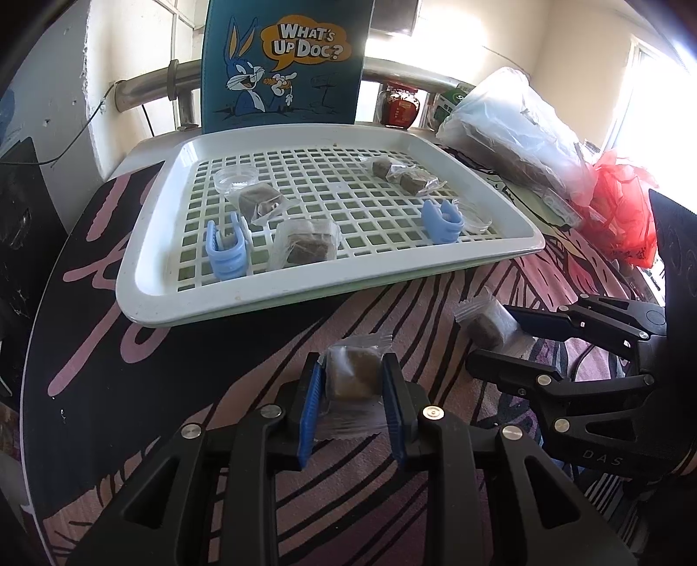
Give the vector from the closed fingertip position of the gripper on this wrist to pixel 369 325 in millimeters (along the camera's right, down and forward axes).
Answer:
(11, -16, 20)

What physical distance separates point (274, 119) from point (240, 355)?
1.257 feet

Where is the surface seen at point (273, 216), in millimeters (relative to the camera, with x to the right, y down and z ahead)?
(-54, -53, 176)

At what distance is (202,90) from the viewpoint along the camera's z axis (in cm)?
25.7

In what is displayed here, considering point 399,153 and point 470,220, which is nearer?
point 470,220

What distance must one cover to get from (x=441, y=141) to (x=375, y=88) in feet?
0.76

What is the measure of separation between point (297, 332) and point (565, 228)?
41.1cm

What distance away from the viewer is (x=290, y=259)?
0.452 feet

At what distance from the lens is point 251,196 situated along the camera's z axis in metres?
0.17

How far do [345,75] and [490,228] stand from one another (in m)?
0.34

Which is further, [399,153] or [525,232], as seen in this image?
[399,153]

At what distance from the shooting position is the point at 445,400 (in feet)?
0.41

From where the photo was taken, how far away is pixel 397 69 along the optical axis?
0.42m

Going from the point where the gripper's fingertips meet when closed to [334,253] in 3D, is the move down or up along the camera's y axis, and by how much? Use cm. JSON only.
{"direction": "up", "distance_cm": 5.6}

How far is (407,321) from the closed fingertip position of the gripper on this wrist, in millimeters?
46

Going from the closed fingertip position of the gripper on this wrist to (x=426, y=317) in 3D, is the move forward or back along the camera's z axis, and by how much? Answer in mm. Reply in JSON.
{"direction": "forward", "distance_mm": 30}

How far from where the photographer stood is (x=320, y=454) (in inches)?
3.99

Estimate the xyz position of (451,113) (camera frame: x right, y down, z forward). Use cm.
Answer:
(20.4, -35.9, 42.3)

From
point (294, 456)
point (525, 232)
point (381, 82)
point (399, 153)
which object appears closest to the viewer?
point (294, 456)

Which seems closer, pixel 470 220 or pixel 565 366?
pixel 565 366

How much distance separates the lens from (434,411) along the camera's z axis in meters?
0.08

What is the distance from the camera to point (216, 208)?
184 mm

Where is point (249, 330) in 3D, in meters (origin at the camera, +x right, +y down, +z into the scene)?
(-0.054, 0.020, 0.136)

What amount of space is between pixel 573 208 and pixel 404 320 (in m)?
0.41

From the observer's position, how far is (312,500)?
0.09 metres

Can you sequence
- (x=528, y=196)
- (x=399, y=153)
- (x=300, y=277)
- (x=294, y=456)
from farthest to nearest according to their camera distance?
(x=528, y=196)
(x=399, y=153)
(x=300, y=277)
(x=294, y=456)

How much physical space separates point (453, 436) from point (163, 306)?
12.0 centimetres
